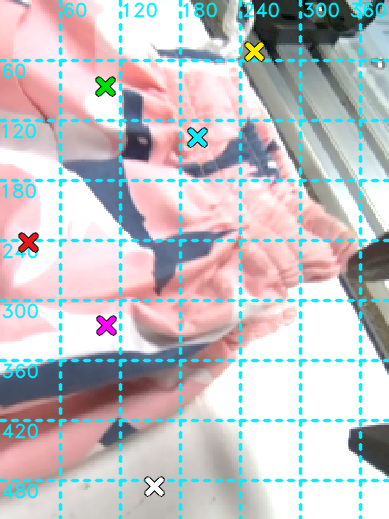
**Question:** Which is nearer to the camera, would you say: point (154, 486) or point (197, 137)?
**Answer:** point (154, 486)

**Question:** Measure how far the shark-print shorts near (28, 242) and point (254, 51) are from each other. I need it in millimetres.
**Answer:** 215 mm

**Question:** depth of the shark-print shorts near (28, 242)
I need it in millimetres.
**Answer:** 123 mm

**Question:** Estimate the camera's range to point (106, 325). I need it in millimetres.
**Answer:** 102 mm

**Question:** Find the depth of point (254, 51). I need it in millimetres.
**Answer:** 280 mm

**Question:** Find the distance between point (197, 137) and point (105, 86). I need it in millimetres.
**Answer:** 38 mm

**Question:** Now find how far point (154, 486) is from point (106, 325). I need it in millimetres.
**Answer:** 62 mm

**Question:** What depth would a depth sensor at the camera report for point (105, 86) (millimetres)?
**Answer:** 160 mm

